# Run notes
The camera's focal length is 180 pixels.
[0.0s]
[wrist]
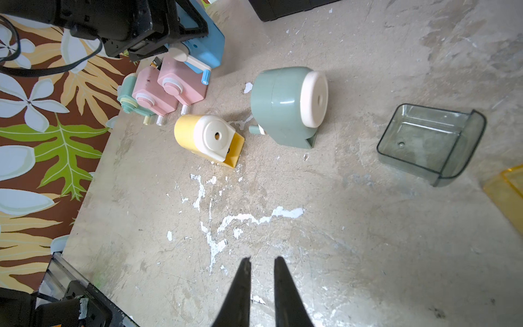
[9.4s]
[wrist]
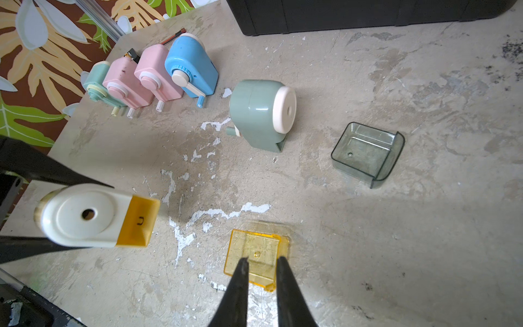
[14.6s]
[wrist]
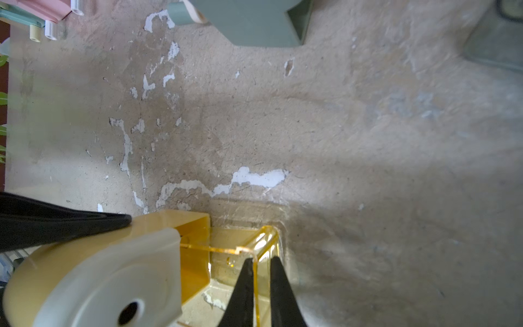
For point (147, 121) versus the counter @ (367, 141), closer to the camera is the counter @ (367, 141).
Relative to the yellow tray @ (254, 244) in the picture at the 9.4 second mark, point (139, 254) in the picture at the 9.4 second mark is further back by 5.5 cm.
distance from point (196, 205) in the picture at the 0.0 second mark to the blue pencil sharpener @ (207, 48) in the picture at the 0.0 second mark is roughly 22.6 cm
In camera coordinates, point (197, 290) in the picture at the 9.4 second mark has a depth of 22.8 cm.
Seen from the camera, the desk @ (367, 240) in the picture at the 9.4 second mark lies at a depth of 18.6 cm.
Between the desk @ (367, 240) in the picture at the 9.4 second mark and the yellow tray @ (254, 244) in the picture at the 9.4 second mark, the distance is 12.4 cm.
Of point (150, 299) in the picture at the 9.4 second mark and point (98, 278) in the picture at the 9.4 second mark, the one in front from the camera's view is point (150, 299) in the picture at the 9.4 second mark.
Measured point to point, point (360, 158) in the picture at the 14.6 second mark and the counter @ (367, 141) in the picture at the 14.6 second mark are 0.9 cm apart.
